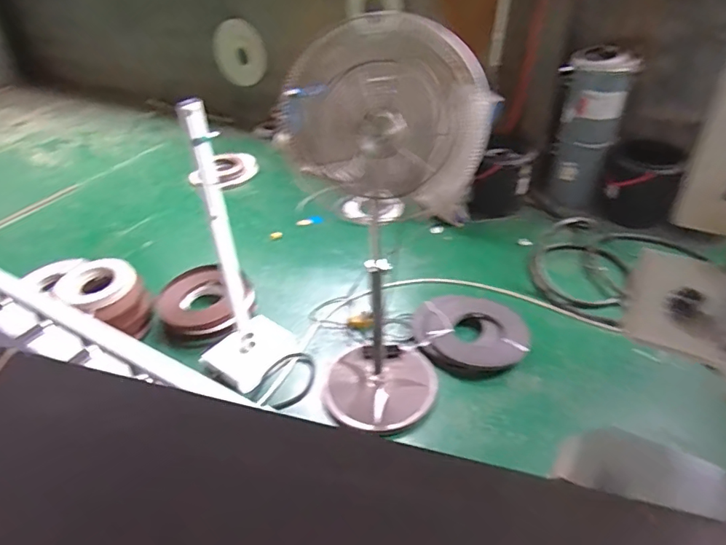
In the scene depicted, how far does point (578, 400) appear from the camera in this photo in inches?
74.10

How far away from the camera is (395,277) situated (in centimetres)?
227.2

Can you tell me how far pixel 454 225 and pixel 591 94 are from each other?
3.054 ft

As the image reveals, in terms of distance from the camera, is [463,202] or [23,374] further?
[463,202]

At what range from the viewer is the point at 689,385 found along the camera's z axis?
1747 millimetres

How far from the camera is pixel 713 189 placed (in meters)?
0.716

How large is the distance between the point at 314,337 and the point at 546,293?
42.90 inches

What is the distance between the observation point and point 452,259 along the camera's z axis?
235.4 cm

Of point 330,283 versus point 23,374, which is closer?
point 23,374

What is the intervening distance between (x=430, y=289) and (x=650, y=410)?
0.930m

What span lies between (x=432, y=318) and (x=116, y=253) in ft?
5.363

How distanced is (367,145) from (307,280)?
1.398 m

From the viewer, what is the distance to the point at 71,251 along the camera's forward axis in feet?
8.338

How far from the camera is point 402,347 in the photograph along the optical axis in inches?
81.57

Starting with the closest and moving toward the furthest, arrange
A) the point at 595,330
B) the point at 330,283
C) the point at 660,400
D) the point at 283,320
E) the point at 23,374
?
the point at 23,374 → the point at 660,400 → the point at 595,330 → the point at 283,320 → the point at 330,283

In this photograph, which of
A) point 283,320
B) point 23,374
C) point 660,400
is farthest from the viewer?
point 283,320

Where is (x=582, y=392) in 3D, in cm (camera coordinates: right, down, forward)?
(81.9, 44.8, 190.0)

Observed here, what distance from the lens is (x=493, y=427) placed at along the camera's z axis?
1.816m

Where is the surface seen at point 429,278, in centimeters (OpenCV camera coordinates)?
(29.9, 2.8, 227.2)

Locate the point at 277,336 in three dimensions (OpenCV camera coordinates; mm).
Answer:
(-340, 254, 2029)

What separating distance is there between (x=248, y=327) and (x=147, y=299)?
0.445 meters

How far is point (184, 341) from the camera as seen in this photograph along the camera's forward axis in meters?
2.047
